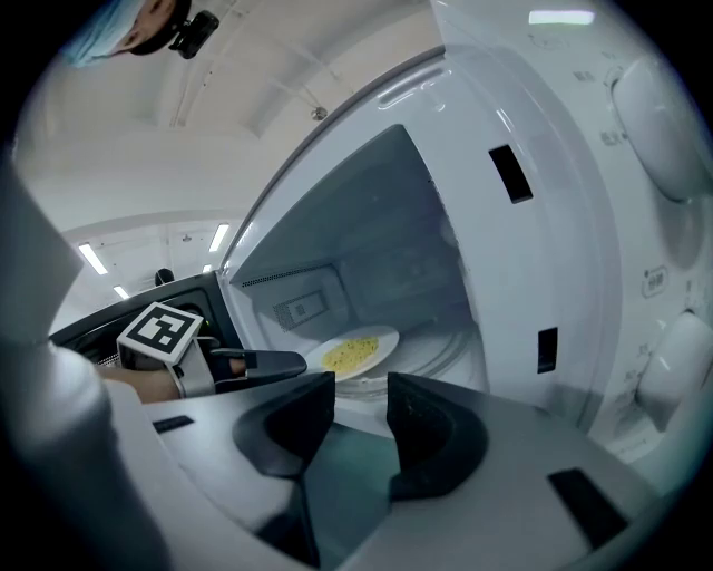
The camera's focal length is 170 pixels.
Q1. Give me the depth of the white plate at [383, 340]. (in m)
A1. 0.232m.

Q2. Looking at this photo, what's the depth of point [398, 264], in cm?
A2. 35.6cm.

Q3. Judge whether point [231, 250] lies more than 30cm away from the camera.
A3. No.

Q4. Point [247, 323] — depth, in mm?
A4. 235mm.

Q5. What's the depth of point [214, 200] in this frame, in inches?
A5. 60.5in.

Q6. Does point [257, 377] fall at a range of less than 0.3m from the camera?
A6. Yes.

